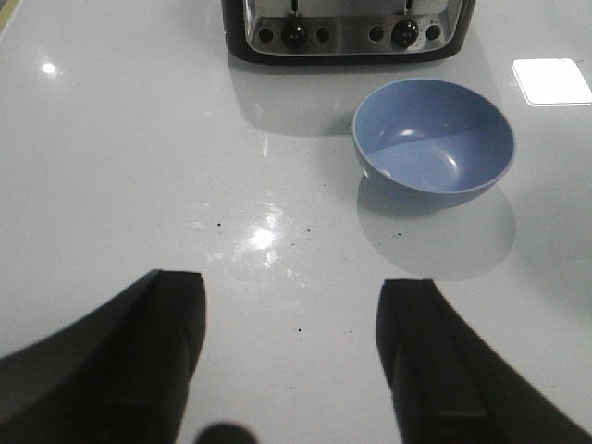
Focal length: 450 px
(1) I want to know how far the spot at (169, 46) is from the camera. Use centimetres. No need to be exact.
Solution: Approx. 55 cm.
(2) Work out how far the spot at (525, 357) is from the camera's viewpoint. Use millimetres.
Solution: Approx. 329 mm.
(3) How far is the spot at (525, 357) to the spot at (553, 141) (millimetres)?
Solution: Approx. 229 mm.
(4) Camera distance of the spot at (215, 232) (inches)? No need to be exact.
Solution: Approx. 15 in.
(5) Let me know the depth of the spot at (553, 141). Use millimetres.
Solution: Approx. 452 mm.
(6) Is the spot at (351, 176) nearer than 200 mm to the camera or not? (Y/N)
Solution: N.
